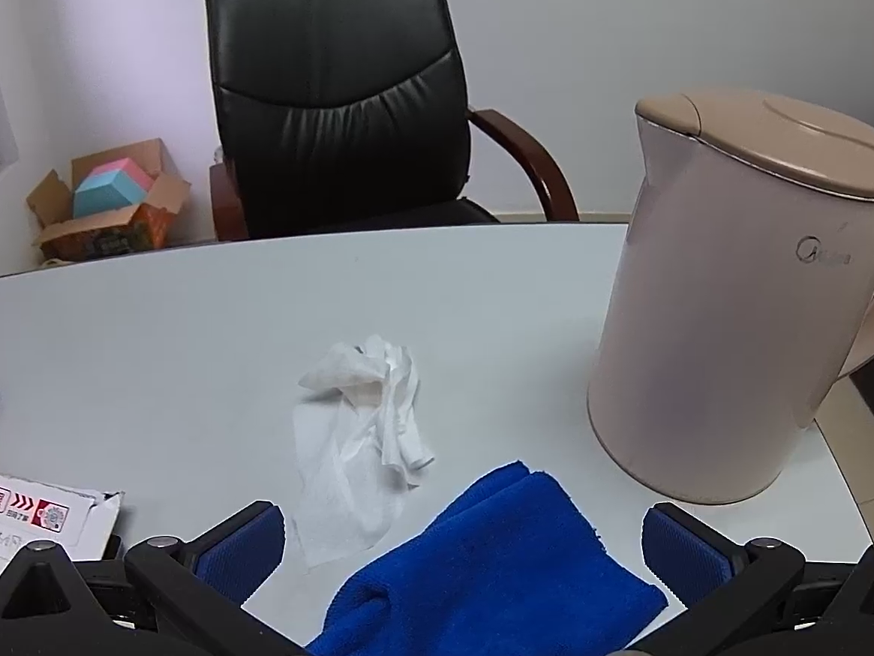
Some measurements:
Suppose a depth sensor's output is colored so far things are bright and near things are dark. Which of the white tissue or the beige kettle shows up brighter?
The white tissue.
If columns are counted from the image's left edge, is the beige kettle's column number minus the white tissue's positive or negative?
Positive.
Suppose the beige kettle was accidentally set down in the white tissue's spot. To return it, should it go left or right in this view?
Right.
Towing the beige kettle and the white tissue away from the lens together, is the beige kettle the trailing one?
Yes.
